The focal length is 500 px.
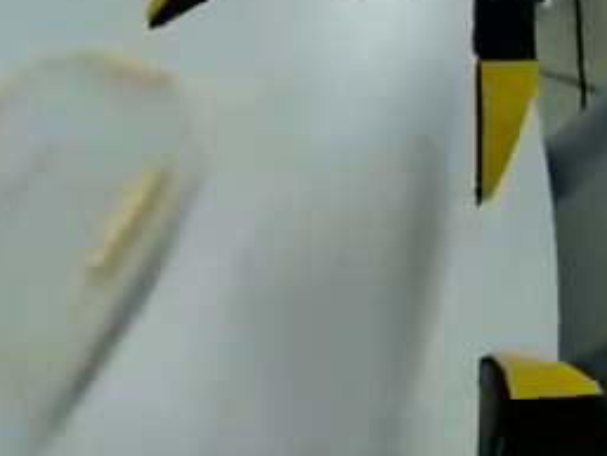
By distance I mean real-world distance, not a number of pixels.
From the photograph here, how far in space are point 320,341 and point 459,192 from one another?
0.477 feet

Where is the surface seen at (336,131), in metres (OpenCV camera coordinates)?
(0.024, -0.066, 0.344)

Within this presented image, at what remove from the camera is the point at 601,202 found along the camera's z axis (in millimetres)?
342

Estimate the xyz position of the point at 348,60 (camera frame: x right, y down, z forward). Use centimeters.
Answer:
(4.0, -13.6, 40.0)

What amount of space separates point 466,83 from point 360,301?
23.8cm

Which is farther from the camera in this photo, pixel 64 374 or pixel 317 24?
pixel 317 24

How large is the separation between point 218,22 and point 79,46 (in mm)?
124

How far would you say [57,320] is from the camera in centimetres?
22.8

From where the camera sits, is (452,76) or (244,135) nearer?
(244,135)

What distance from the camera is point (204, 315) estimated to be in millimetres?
247

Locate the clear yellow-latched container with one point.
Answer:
(27, 230)

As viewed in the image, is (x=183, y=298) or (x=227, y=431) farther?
(x=183, y=298)

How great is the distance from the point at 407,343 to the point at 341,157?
0.13 m

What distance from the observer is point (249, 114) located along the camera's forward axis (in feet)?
1.12

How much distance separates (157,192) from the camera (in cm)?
20.9

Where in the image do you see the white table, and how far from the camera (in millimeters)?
(322,348), 248 millimeters

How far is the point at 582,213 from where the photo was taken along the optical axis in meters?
0.35

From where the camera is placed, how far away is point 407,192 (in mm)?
319

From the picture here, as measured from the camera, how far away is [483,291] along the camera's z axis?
0.28 meters
